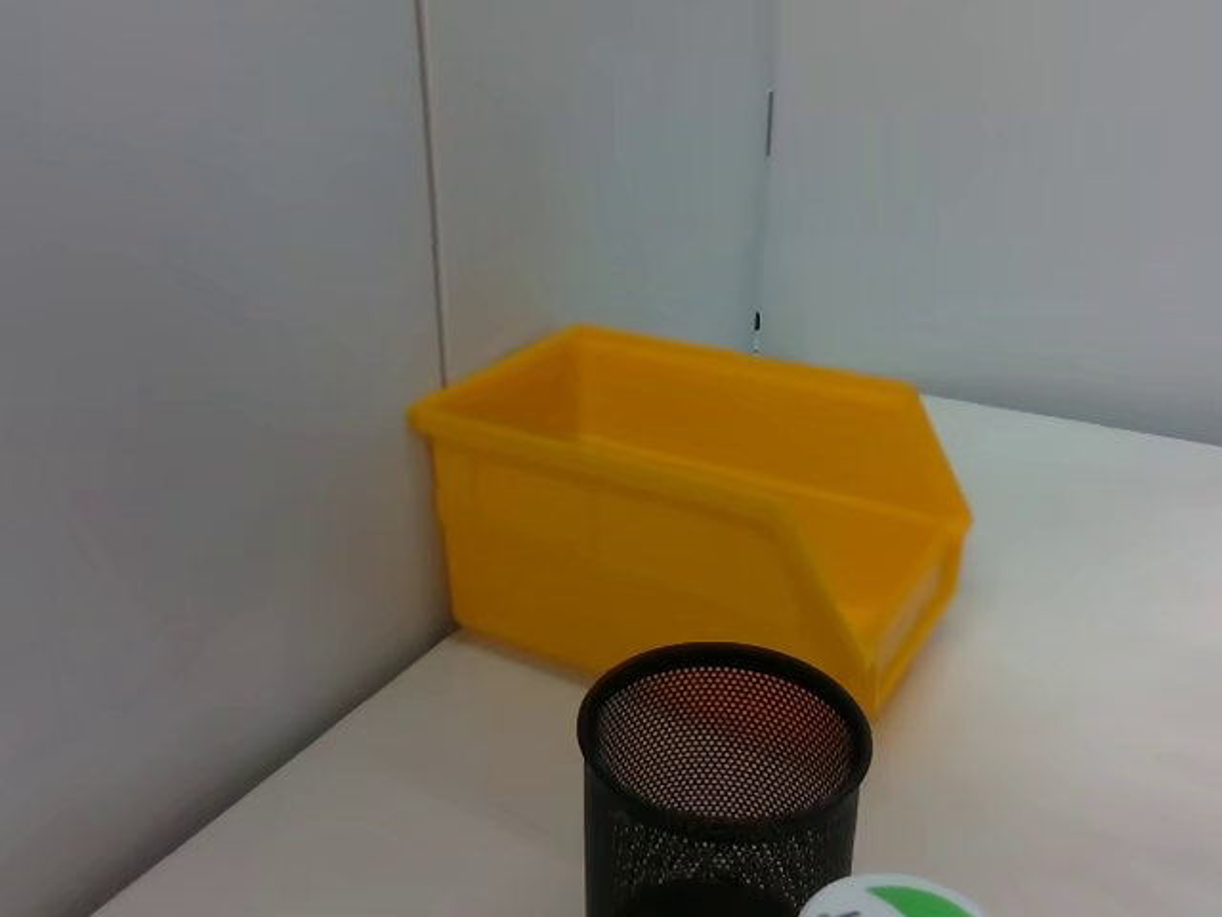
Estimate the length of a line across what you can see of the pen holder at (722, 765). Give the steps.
Actual size ≈ 7.5 cm
Edges: (585, 780), (863, 780)
Size in pixels = 863 - 585 = 278 px
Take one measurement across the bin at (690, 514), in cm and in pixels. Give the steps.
Actual size ≈ 24.4 cm
Edges: (432, 475), (962, 561)
Size in pixels = √((962 - 432)² + (561 - 475)²) = 537 px
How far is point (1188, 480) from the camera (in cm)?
70.5
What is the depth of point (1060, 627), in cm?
56.2
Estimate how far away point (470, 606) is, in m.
0.55
